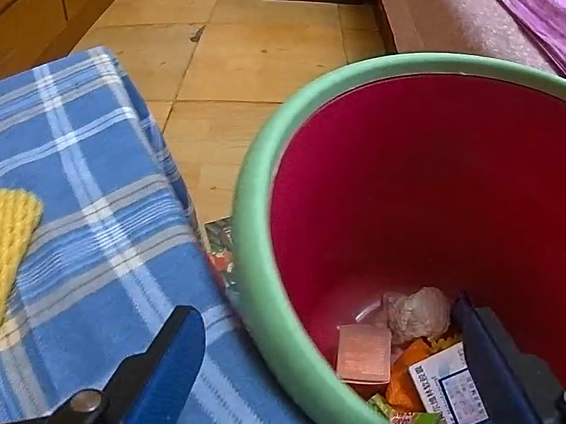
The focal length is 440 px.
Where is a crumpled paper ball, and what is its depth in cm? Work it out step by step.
Pixel: (419, 311)
Opposite edges: (414, 291), (421, 337)
Apparent span = sqrt((421 - 414)^2 + (337 - 291)^2) = 47 px
True span: about 4.2 cm
Distance from the camera = focal length * true span / apparent span = 440 * 4.2 / 47 = 39.3 cm
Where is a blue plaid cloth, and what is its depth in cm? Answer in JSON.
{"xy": [76, 170], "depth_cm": 20.4}
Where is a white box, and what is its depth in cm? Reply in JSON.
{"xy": [458, 396], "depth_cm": 30.4}
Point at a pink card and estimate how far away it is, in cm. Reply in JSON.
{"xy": [364, 354], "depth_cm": 34.0}
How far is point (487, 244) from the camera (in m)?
0.345
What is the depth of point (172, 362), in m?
0.091
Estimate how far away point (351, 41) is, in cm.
147.1
